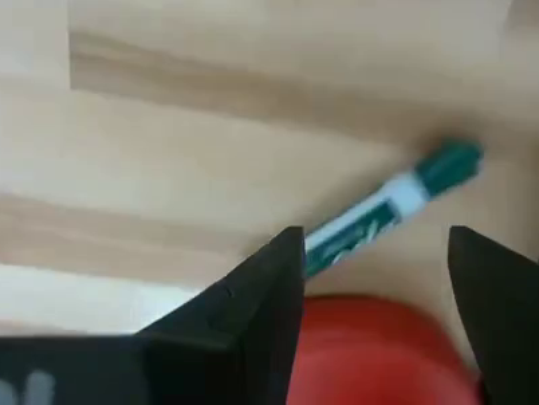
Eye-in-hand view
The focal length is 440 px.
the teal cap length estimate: 0.029 m
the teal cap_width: 0.018 m
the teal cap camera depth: 0.185 m
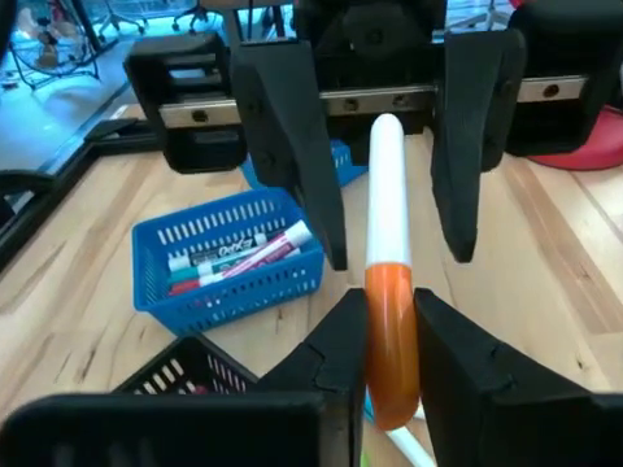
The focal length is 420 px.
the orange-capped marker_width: 0.011 m
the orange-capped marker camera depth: 0.091 m
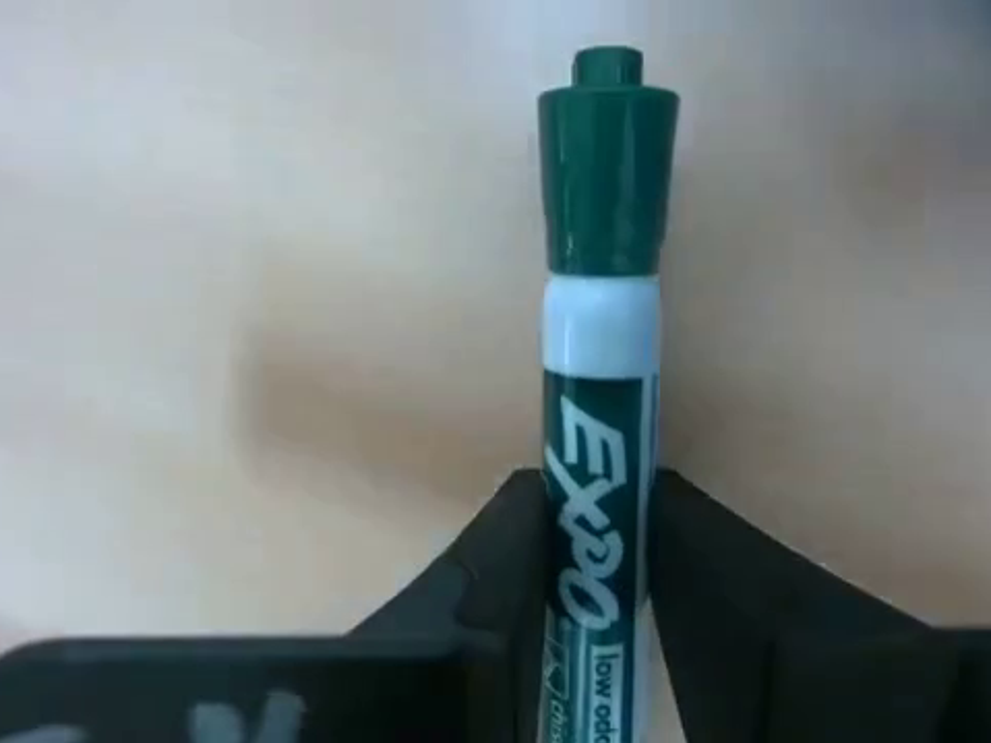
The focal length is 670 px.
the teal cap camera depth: 0.083 m
